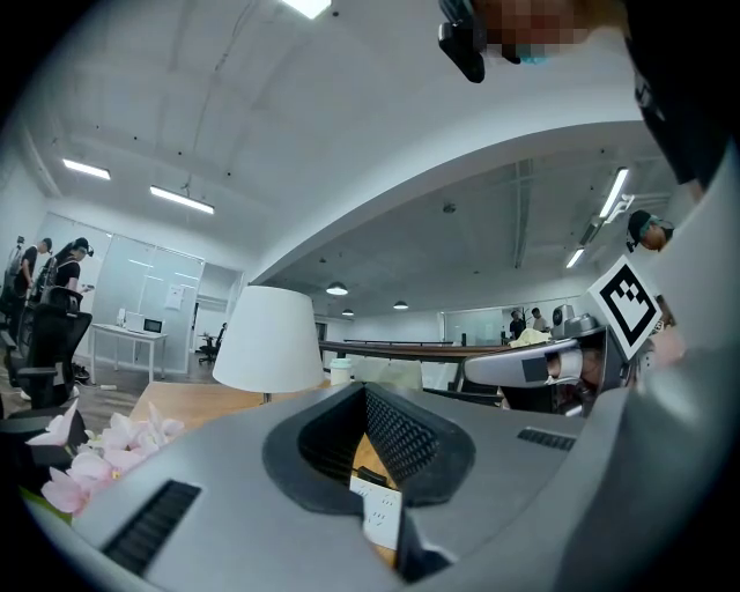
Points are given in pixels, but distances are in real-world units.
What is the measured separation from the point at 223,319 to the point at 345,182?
14.909 ft

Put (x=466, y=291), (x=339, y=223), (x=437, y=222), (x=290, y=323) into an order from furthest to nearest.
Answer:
(x=466, y=291)
(x=437, y=222)
(x=339, y=223)
(x=290, y=323)

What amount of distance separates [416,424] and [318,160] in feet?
10.080

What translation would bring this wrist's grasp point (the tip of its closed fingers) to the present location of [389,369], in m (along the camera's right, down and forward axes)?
(0.090, 0.264, 0.611)

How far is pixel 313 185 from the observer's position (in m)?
2.422

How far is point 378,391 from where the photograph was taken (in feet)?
0.301

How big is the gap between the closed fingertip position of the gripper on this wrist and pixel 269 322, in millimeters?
212

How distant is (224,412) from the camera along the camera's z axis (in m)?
0.411

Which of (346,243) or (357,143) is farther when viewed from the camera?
(346,243)

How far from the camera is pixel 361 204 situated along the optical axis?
1.422 metres

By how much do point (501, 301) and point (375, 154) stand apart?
5.167m

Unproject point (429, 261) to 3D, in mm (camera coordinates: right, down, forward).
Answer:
(1605, -889, 4253)

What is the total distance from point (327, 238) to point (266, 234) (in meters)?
2.540

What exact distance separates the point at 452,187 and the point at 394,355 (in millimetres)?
2596

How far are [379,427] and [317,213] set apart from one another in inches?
91.11

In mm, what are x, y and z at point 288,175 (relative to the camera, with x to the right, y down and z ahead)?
(-1290, -2014, 2401)

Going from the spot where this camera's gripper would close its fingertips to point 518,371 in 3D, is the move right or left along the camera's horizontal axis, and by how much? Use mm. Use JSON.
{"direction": "right", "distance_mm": 113}

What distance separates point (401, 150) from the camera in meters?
1.300

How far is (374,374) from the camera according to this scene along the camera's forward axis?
29.33 inches

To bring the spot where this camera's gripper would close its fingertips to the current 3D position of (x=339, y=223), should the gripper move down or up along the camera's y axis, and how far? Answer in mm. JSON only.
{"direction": "up", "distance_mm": 793}

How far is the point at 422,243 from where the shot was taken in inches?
141.43

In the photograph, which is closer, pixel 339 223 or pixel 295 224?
pixel 339 223

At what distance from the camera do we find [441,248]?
3.669 m

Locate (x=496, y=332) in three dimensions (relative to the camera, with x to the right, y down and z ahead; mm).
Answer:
(4048, 1118, 4643)

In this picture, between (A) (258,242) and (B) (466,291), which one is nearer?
(A) (258,242)

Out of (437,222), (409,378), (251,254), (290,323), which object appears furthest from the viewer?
(251,254)

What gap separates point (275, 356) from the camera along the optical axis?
23.5cm
